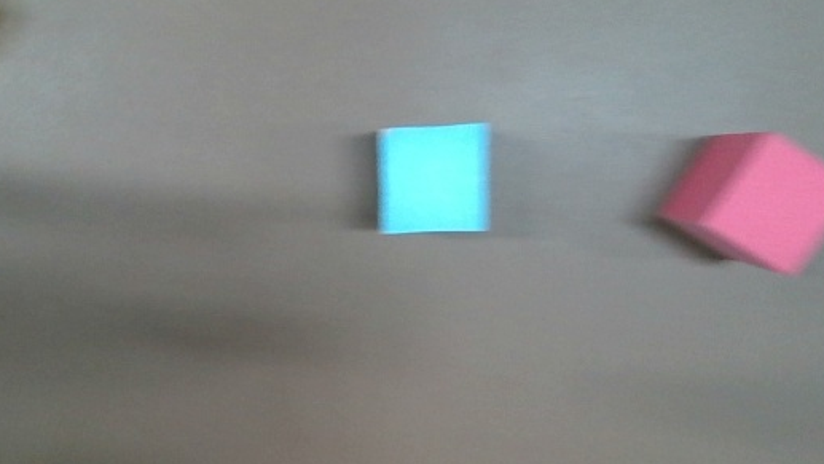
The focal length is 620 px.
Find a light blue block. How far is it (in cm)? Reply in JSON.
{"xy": [431, 166], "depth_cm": 34.7}
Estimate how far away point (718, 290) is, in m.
0.409
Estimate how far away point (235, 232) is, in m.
0.424
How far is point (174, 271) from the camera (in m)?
0.432
